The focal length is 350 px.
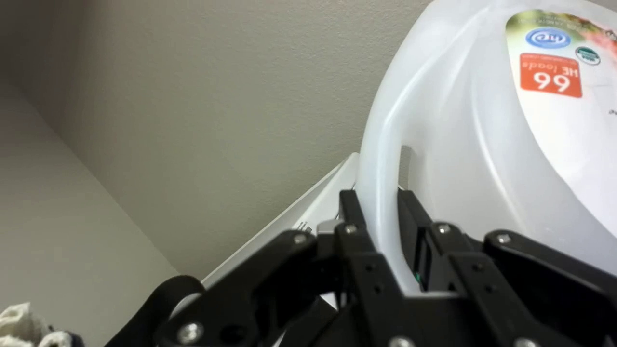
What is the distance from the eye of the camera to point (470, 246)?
0.384 ft

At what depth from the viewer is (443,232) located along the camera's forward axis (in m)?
0.125

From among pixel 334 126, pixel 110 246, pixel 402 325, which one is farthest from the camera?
pixel 110 246

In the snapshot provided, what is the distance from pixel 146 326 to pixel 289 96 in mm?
691

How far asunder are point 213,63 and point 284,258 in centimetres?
92.8

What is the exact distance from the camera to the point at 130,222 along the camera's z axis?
48.98 inches

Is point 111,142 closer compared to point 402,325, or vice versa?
point 402,325

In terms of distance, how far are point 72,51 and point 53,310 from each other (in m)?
0.759

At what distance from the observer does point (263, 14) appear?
85.7cm

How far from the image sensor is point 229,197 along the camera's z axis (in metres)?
1.063

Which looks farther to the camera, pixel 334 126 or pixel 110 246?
pixel 110 246

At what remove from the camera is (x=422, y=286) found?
0.133 meters

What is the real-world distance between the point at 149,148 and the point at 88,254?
37.0 cm

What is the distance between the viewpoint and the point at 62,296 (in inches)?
37.90

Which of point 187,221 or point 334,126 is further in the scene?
point 187,221

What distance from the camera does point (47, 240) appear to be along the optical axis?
1.023 m

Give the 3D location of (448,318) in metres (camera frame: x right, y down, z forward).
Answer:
(0.034, 0.036, 0.088)

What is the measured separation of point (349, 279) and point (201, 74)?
0.967 meters

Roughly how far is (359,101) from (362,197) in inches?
28.04

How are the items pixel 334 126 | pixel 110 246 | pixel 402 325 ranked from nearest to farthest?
pixel 402 325 < pixel 334 126 < pixel 110 246

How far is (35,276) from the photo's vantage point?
0.946 metres

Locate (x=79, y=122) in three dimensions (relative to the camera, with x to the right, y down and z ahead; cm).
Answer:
(-77.0, -17.5, 117.3)

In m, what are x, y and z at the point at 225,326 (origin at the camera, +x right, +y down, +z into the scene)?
(-0.020, 0.036, 0.084)
